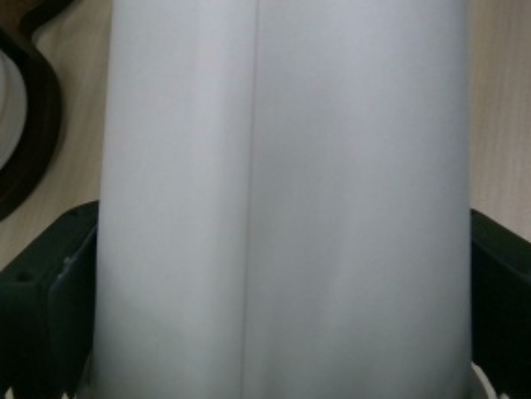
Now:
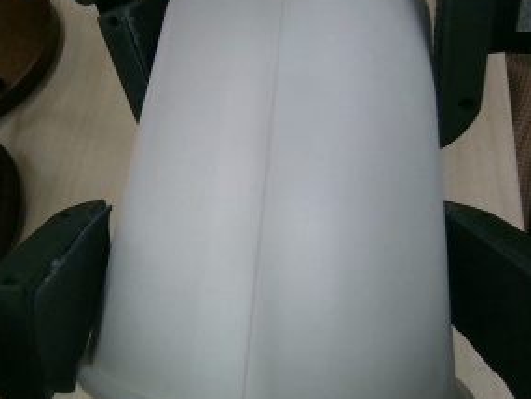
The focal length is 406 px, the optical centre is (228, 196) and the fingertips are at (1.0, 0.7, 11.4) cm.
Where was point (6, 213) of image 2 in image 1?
[49, 121]
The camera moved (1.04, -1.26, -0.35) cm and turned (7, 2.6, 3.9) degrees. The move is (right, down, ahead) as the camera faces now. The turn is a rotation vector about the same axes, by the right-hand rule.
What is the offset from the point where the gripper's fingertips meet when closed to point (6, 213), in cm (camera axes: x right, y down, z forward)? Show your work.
Same point in image 1: (49, 121)
Lens distortion: small
With the camera's turn undone = (49, 121) rotated by (-7, -2.6, -3.9) degrees = (26, 183)
Shift in y = 183 − 213 = -30 px
Pixels from centre = 183 − 196 = -13 px
Depth = (focal length × move down − pixels from centre × move ahead) / shift = (406 × (-1.26) − (-13) × (-0.35)) / (-30) = (-511.56 − 4.55) / (-30) = -516.11 / (-30) = 17.2 cm
Right of the camera = (x − centre x) × depth / focal length = (6 − 228) × 17.2 / 406 = -9.4 cm
Down from the camera = (y − centre y) × depth / focal length = (213 − 196) × 17.2 / 406 = 0.7 cm
Offset = (right, down, depth) − fingertips = (-9.4, 0.7, 17.2) − (1.0, 0.7, 11.4) = (-10.4, 0.0, 5.8) cm
Would the fingertips close on that exact spot? no
